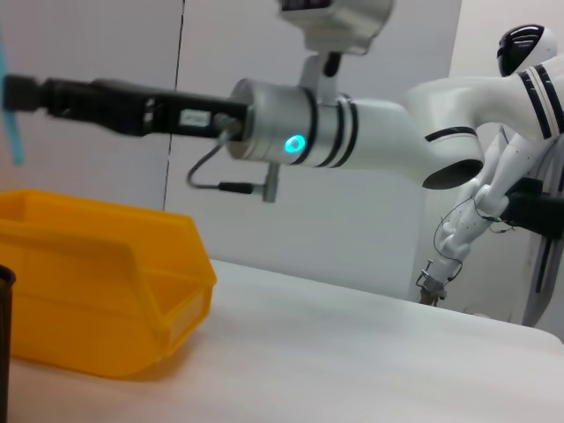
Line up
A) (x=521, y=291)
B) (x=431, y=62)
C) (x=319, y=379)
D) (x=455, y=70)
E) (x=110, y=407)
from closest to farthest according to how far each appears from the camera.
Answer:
(x=110, y=407), (x=319, y=379), (x=431, y=62), (x=521, y=291), (x=455, y=70)

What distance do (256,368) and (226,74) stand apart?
480mm

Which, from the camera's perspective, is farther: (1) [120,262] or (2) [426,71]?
(2) [426,71]

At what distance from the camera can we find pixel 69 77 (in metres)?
0.601

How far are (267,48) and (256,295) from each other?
363 millimetres

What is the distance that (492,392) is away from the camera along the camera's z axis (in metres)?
0.519

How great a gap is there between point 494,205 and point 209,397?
1616 mm

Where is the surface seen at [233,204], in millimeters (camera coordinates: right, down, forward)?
(-67, -15, 842)

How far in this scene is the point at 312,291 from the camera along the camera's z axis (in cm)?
75.7

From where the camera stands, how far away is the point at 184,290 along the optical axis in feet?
1.753

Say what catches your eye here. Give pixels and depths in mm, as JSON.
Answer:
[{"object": "orange bin", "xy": [98, 292], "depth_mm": 422}]

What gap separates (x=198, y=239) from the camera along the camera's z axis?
0.537 metres

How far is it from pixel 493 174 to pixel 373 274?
4.226 ft

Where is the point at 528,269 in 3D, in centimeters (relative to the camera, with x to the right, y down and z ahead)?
(91.7, 20.3, 197.5)

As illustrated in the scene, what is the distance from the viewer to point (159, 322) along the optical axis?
0.417 metres

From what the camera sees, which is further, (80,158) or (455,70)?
(455,70)

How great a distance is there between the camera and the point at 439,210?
2.402 meters

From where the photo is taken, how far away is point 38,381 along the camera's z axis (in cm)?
42.5
